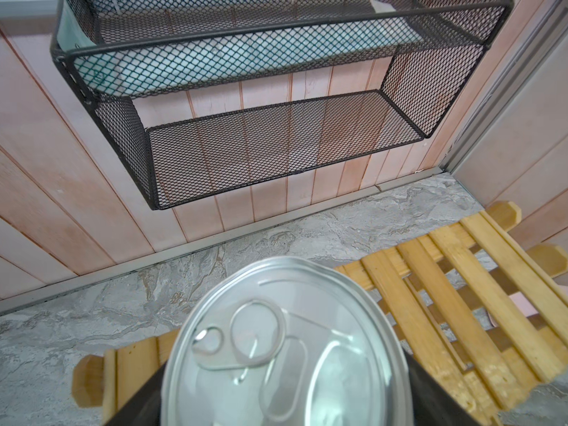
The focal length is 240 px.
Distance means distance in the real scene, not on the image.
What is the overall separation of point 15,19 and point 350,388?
0.351m

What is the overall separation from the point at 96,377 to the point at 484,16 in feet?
1.163

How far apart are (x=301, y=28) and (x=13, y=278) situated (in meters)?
0.562

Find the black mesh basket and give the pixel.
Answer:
(284, 155)

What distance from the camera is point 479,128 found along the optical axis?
545mm

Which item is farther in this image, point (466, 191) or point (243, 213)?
point (466, 191)

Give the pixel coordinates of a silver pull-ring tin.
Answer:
[284, 343]

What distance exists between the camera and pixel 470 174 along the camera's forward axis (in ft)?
2.001

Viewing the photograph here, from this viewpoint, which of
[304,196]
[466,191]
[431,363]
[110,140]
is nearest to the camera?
[431,363]

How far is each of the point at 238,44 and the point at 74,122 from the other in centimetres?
25.4

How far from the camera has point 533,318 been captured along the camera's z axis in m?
0.153

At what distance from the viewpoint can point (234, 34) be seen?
129mm

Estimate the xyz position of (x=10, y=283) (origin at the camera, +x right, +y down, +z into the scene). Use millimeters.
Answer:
(-456, 110, 402)

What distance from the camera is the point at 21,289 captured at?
0.420 m

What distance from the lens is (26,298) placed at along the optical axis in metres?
0.413

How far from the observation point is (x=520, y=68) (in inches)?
17.95

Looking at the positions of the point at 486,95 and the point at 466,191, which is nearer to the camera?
the point at 486,95

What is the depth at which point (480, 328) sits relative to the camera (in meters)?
0.144

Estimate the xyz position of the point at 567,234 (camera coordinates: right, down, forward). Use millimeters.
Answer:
(573, 41, 473)
